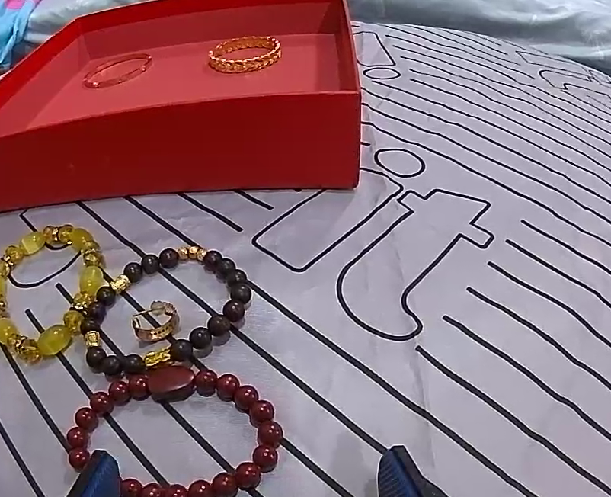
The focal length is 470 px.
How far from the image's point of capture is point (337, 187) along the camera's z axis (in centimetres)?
22.1

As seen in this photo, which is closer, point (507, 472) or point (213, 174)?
point (507, 472)

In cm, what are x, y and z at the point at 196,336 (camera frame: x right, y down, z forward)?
(-3.8, 3.0, 16.0)

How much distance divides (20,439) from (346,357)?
0.123 m

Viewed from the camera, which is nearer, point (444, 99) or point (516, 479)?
point (516, 479)

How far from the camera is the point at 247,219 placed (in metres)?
0.211

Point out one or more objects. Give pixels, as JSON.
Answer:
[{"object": "dark red bead bracelet", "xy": [180, 434]}, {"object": "gold ring", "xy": [154, 322]}]

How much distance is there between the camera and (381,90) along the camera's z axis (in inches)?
11.89

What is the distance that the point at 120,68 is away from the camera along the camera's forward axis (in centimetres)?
37.0

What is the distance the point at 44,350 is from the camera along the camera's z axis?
0.162m

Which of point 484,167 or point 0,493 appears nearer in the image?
point 0,493

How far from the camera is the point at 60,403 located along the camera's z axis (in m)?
0.149

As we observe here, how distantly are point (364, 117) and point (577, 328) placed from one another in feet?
0.556

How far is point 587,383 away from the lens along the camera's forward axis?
0.146 m

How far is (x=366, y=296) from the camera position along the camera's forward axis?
178 millimetres

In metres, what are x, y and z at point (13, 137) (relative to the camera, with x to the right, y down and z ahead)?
(-0.139, -0.061, 0.196)

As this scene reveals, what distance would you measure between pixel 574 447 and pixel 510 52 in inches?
13.94
